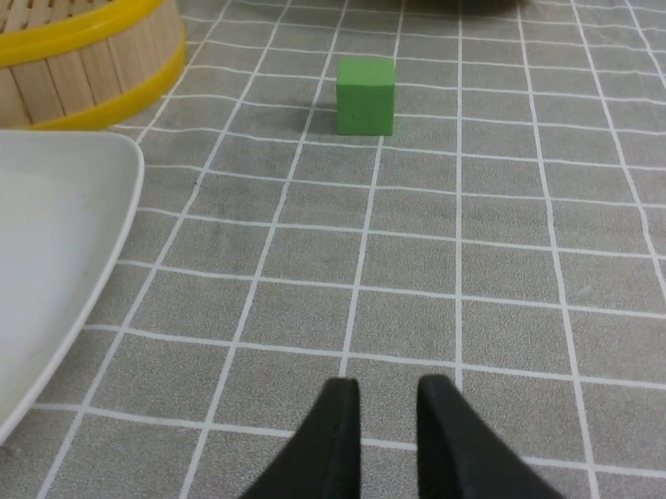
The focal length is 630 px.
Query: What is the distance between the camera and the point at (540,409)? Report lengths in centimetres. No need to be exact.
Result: The camera sees the point at (540,409) at a depth of 25 centimetres.
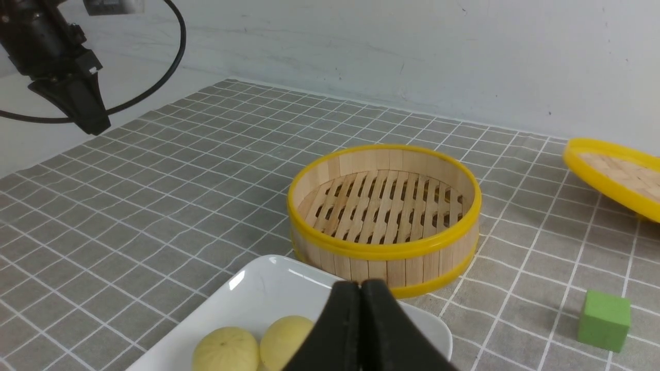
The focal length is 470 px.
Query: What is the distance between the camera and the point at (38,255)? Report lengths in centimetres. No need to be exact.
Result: The camera sees the point at (38,255) at a depth of 58 centimetres.
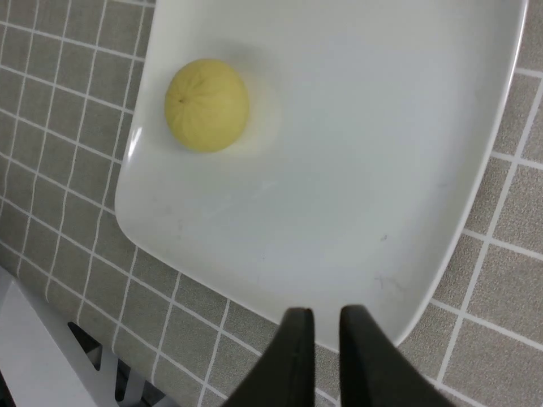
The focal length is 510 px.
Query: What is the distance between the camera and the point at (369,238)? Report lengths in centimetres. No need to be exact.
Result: The camera sees the point at (369,238) at a depth of 28 centimetres.
